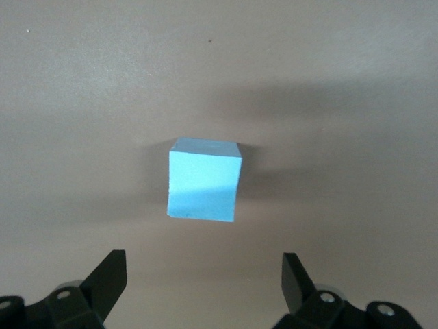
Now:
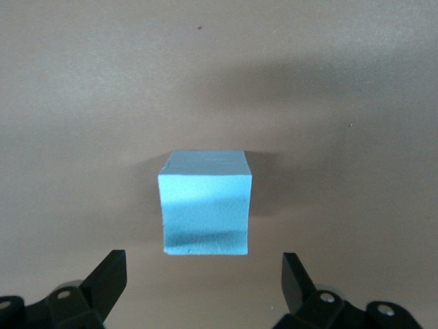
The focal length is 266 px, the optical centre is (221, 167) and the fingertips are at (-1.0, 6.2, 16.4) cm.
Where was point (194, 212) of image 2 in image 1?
[194, 183]
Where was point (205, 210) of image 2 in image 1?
[202, 182]
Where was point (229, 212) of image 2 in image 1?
[221, 185]
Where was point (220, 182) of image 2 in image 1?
[217, 161]
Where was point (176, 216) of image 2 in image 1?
[179, 186]
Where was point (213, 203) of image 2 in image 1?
[210, 177]
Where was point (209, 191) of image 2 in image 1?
[208, 167]
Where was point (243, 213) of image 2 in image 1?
[233, 187]
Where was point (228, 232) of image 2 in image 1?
[219, 202]
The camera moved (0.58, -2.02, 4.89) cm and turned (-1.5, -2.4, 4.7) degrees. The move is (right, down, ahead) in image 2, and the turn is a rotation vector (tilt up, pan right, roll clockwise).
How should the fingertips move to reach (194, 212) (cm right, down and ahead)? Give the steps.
In image 1: (194, 183)
Lens distortion: small
With the camera's turn undone = (194, 183) rotated by (1.5, 2.4, -4.7) degrees = (206, 178)
Parallax in y = 178 − 212 = -34 px
Pixels from centre = 178 − 167 = 11 px
Depth = (focal length × move down − pixels from centre × move ahead) ÷ parallax = (266 × (-2.02) − 11 × 4.89) ÷ (-34) = (-537.32 − 53.79) ÷ (-34) = -591.11 ÷ (-34) = 17.4 cm
Right of the camera = (x − centre x) × depth ÷ focal length = (194 − 221) × 17.4 ÷ 266 = -1.8 cm
Down from the camera = (y − centre y) × depth ÷ focal length = (212 − 167) × 17.4 ÷ 266 = 2.9 cm
From the fingertips = (right, down, depth) − fingertips = (-1.8, 2.9, 17.4) − (-1.0, 6.2, 16.4) = (-0.8, -3.3, 1.0) cm
Between the fingers? no
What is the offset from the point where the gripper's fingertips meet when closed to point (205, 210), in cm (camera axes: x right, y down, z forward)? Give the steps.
In image 1: (202, 182)
Lens distortion: small
With the camera's turn undone = (202, 182) rotated by (1.5, 2.4, -4.7) degrees = (214, 176)
Parallax in y = 176 − 210 = -34 px
Pixels from centre = 176 − 167 = 9 px
Depth = (focal length × move down − pixels from centre × move ahead) ÷ parallax = (266 × (-2.02) − 9 × 4.89) ÷ (-34) = (-537.32 − 44.01) ÷ (-34) = -581.33 ÷ (-34) = 17.1 cm
Right of the camera = (x − centre x) × depth ÷ focal length = (205 − 221) × 17.1 ÷ 266 = -1.0 cm
Down from the camera = (y − centre y) × depth ÷ focal length = (210 − 167) × 17.1 ÷ 266 = 2.8 cm
From the fingertips = (right, down, depth) − fingertips = (-1.0, 2.8, 17.1) − (-1.0, 6.2, 16.4) = (0.0, -3.4, 0.7) cm
Between the fingers? no
